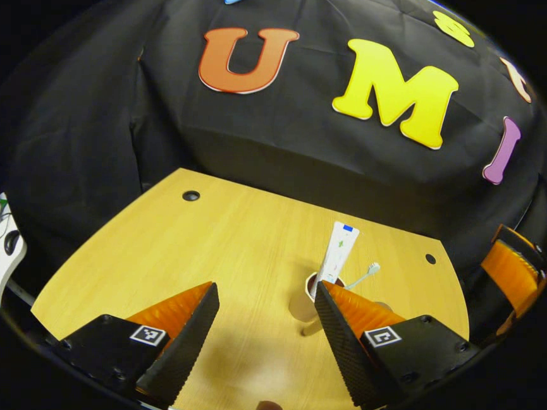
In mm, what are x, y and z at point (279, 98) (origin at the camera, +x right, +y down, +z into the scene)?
(18, -341, 499)

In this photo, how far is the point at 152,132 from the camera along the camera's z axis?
1.933ft

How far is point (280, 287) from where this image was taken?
36.2cm

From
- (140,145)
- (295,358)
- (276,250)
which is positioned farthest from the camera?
(140,145)

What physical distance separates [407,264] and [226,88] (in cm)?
79.7

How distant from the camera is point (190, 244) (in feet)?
1.31

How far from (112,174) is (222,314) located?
65.2 centimetres

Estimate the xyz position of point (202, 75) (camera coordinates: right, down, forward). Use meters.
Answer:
(-0.224, -0.463, 0.484)

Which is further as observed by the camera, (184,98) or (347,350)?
(184,98)

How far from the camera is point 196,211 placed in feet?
1.62

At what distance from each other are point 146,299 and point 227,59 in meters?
0.72

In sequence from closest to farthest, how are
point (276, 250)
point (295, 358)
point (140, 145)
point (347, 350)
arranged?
point (347, 350) < point (295, 358) < point (276, 250) < point (140, 145)

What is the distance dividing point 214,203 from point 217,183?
4.45 inches

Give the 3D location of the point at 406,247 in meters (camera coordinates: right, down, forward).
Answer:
(0.428, 0.157, 0.537)

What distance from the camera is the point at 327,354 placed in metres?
0.25

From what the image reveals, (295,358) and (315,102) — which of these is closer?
(295,358)

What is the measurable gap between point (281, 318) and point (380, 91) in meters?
0.65

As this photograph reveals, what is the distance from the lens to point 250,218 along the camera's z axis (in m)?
0.52

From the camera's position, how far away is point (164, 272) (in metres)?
0.32

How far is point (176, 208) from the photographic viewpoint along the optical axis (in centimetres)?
48.2

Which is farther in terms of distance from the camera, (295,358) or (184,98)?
(184,98)

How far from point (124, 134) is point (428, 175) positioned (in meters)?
1.01

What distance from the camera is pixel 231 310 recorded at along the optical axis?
0.30 meters
